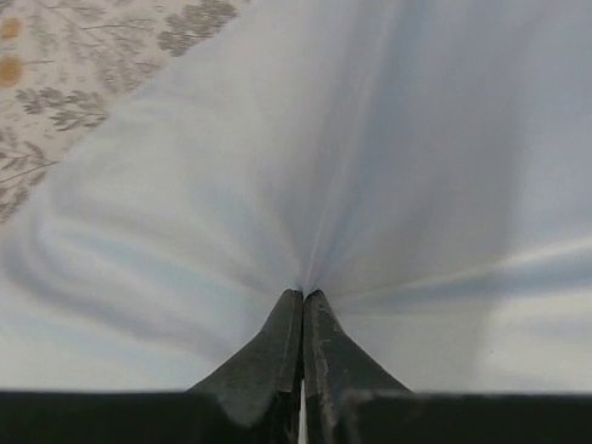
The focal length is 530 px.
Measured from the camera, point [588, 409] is 3cm away.
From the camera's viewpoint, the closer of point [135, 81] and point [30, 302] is point [30, 302].
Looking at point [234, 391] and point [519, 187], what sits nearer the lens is point [234, 391].
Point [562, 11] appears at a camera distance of 25cm.
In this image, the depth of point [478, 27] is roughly 25cm.
